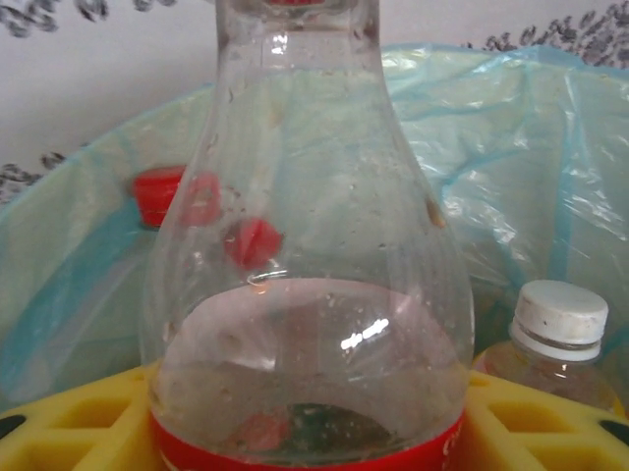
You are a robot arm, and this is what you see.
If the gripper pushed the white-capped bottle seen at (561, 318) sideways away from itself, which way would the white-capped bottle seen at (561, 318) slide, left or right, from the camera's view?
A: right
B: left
A
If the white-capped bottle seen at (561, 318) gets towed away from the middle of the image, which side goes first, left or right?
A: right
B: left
A
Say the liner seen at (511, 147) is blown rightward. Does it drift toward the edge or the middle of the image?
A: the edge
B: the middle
A
